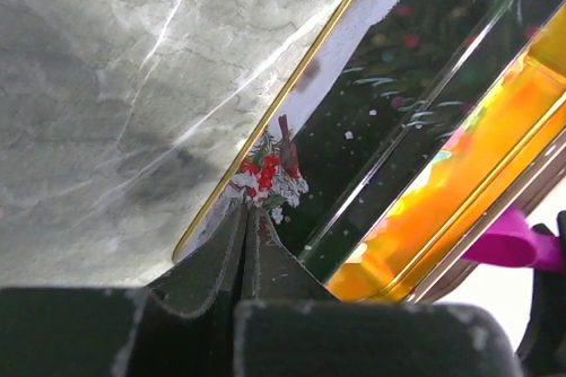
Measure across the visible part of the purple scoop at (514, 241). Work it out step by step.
Actual size ≈ 4.5 cm
Endpoints: (512, 268), (518, 209)
Apparent size = √((518 - 512)² + (268 - 209)²) = 59 px
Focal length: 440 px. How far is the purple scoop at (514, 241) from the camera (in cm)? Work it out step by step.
Depth = focal length · actual size / apparent size = 440 · 4.5 / 59 = 33.6 cm
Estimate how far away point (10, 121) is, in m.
0.100
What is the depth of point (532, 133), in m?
0.252
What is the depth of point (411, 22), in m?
0.126
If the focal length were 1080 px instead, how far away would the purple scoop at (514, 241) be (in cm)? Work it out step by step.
Depth = focal length · actual size / apparent size = 1080 · 4.5 / 59 = 82.4 cm
